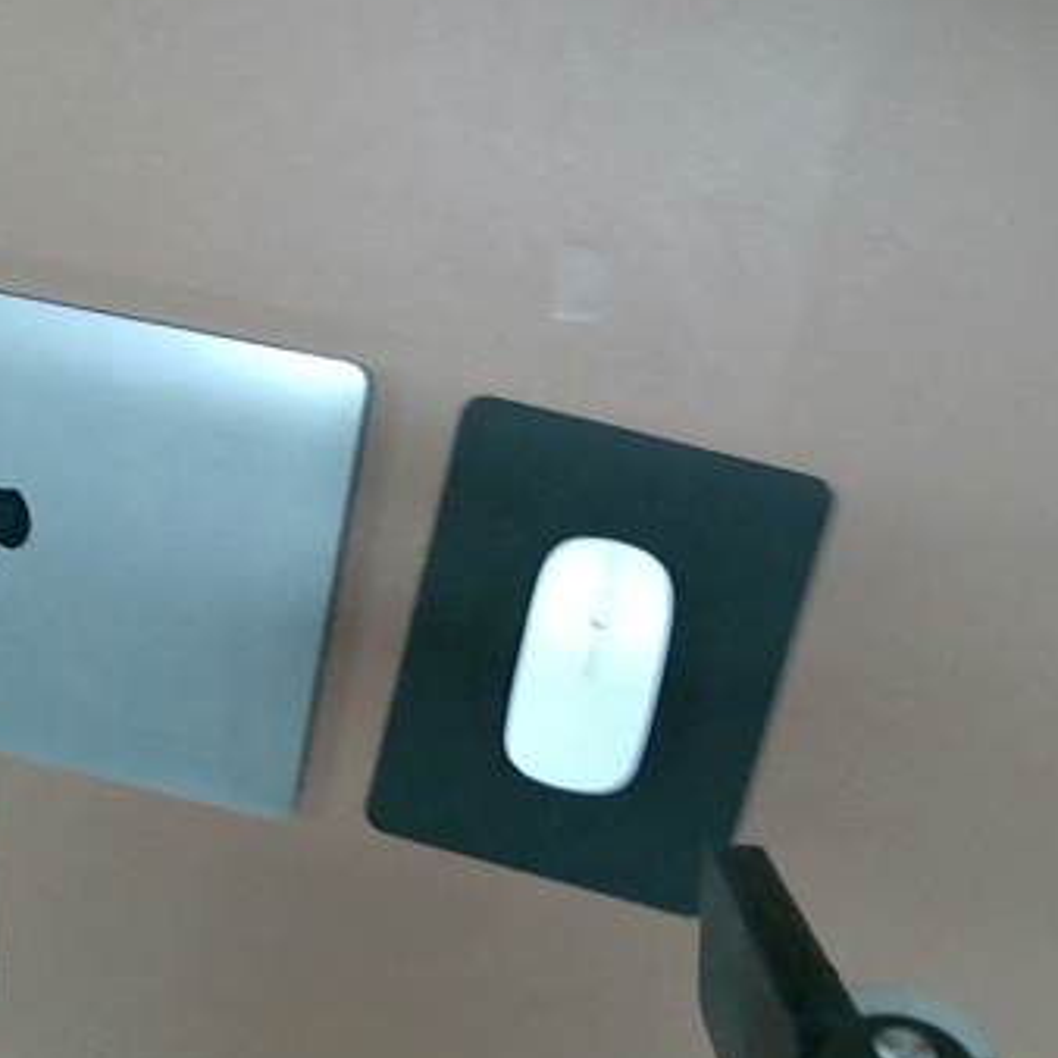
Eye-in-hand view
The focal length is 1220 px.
Need depth of the closed silver laptop at 20,555 from the camera.
Answer: 55.0cm.
How far back from the lens is the white mouse at 593,662?
Answer: 53.3cm.
How much is the width of the black mat at 474,555?
Answer: 16.0cm.
Any idea how far the white mouse at 593,662 is from the closed silver laptop at 20,555?
Answer: 26.2cm.
What distance separates the black mat at 474,555 from the camera?
Answer: 53.5cm.
